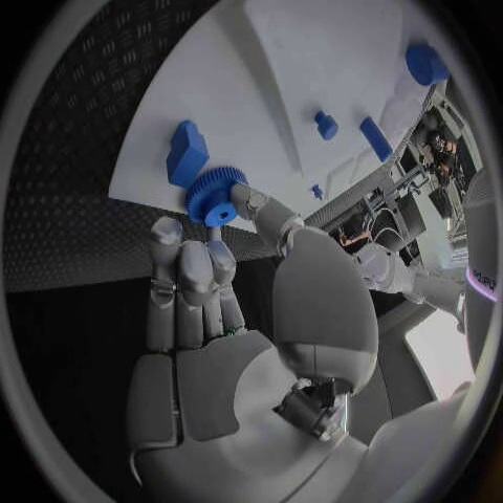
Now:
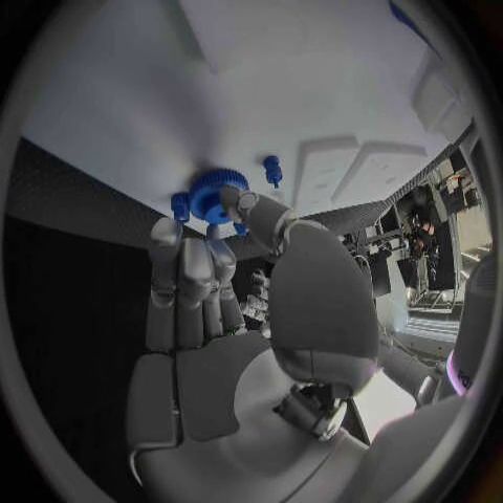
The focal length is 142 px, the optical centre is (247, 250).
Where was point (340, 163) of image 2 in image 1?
[348, 171]
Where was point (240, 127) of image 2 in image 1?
[304, 183]
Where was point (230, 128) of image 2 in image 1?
[300, 185]
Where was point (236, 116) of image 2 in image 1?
[303, 181]
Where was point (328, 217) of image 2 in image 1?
[351, 189]
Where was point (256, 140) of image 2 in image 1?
[309, 183]
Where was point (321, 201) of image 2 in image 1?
[342, 187]
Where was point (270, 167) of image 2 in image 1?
[316, 191]
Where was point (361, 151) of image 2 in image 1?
[357, 159]
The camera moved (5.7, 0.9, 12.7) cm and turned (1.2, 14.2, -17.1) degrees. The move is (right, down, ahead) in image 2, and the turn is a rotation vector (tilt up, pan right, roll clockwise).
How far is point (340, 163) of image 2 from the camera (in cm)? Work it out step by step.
Same point in image 1: (348, 171)
Lens distortion: too large to triangulate
Depth: about 10.9 cm
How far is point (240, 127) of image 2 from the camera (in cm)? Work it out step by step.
Same point in image 1: (304, 183)
Lens distortion: too large to triangulate
Depth: about 7.7 cm
